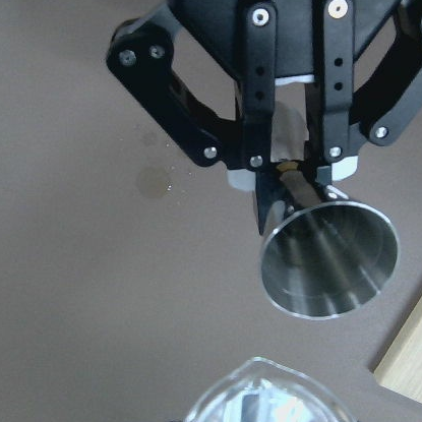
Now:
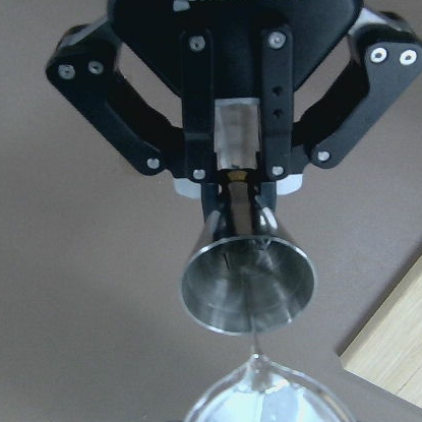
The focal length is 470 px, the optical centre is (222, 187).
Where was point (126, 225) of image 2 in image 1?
[145, 250]
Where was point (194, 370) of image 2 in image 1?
hidden
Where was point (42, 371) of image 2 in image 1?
[62, 417]
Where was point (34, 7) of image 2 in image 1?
[45, 37]
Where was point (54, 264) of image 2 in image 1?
[72, 298]
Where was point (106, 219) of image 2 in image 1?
[124, 246]
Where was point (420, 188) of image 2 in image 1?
out of view
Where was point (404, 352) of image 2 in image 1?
out of view
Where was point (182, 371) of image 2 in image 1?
hidden
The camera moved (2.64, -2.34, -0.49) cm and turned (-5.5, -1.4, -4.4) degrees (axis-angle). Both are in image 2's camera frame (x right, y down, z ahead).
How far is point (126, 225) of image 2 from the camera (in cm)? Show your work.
Match in image 1: (145, 250)
Lens distortion: small
Corrected for the turn = (145, 250) rotated by (5.5, 1.4, 4.4) degrees = (154, 199)
Parallax in x = 154 - 126 = 28 px
Pixels from centre = 154 - 222 = -68 px
Depth = (focal length · move right - pixels from centre · move ahead) / parallax = (470 · 2.64 - (-68) · (-0.49)) / 28 = (1240.8 - 33.32) / 28 = 1207.48 / 28 = 43.1 cm
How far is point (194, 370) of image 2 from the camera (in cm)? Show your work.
Match in image 1: hidden, so can't triangulate
Depth by eye ≈ 47.9 cm
